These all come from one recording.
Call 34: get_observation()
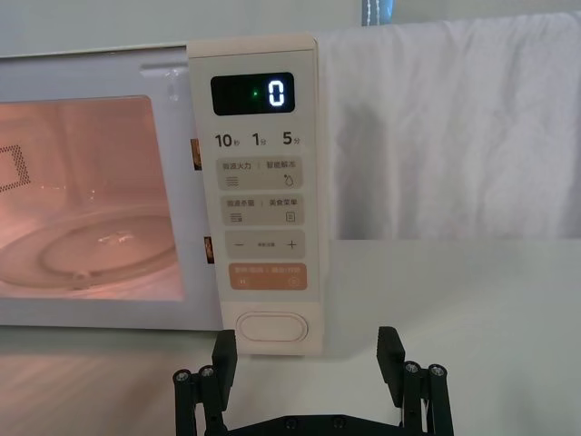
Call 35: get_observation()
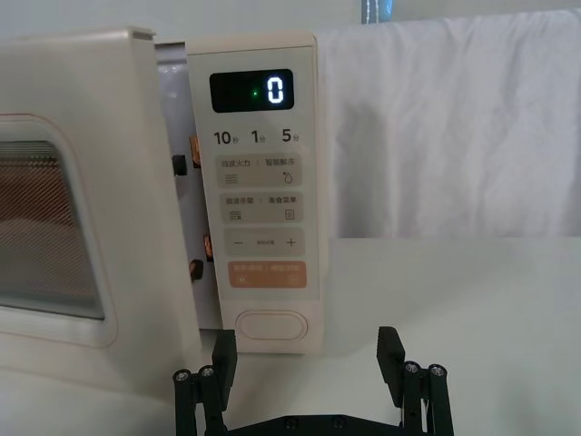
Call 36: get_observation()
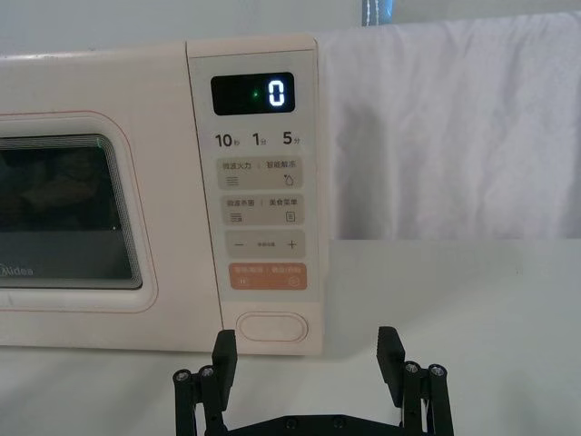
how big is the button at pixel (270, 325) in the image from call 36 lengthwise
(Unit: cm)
5.7

